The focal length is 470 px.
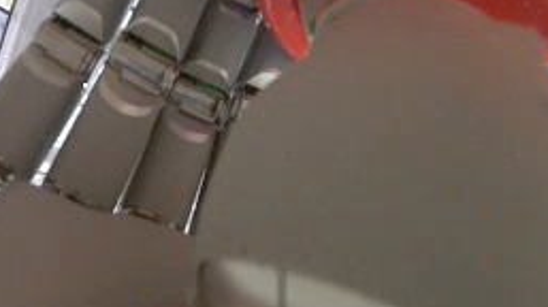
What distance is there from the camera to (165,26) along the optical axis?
0.10 meters

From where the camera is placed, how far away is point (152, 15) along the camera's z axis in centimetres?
10.0

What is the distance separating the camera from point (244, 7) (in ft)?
0.37

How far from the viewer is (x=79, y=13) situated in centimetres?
9.7

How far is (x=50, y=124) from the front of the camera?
0.296ft

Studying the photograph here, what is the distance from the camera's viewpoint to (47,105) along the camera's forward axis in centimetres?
9.1

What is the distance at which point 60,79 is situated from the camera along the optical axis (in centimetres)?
9.4

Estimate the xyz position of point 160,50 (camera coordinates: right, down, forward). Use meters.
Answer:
(-0.026, -0.022, 0.104)

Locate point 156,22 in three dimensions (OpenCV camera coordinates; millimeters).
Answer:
(-26, -27, 101)

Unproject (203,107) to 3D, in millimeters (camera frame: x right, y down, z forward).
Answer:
(-17, -10, 113)

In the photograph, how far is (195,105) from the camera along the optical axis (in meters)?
0.11

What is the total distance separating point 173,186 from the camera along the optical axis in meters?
0.10
